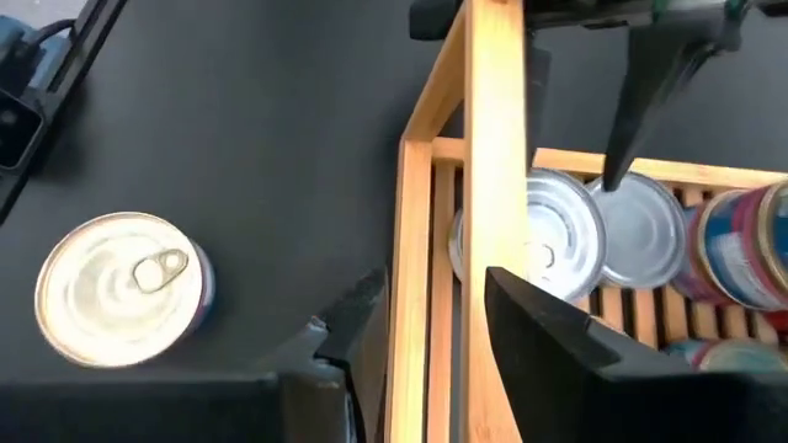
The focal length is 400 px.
Q1. What's the left-right and up-down distance between where the gripper is pointing and the end rail at column 494, row 147 in centimetres? Roughly is fine.
A1. 3 centimetres right and 3 centimetres up

Q2. if the hand moves 3 centimetres straight ahead, does it still fall short of the end rail at column 494, row 147
A2. Yes

